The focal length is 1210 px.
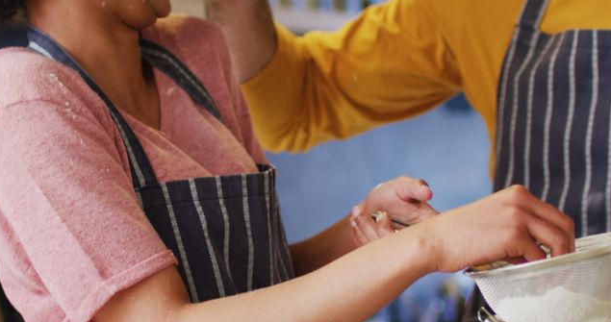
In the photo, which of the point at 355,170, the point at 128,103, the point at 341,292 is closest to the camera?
the point at 341,292

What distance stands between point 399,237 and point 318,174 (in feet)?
9.09

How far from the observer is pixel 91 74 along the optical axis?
1.13m

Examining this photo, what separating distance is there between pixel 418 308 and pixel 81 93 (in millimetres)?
2924

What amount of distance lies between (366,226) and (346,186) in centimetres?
265

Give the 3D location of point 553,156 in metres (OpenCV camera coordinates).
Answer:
(0.31, -0.01, 1.51)

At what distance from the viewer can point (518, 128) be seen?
154cm

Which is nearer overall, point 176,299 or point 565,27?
point 176,299

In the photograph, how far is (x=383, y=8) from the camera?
1726mm

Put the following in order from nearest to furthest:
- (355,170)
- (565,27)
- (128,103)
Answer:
1. (128,103)
2. (565,27)
3. (355,170)

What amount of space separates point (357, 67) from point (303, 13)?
166cm

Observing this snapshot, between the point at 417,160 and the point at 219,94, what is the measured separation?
8.91 feet

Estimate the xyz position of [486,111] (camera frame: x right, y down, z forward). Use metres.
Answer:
(0.25, -0.07, 1.66)

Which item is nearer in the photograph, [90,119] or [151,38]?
[90,119]

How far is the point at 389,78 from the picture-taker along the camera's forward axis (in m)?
1.70

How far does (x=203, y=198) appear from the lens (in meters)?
1.10

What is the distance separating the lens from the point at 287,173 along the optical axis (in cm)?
364

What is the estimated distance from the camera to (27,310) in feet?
3.40

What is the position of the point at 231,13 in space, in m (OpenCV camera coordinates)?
(-0.09, -0.19, 1.55)

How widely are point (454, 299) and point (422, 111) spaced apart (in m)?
2.16

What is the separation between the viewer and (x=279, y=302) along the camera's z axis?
37.1 inches

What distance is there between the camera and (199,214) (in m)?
1.10
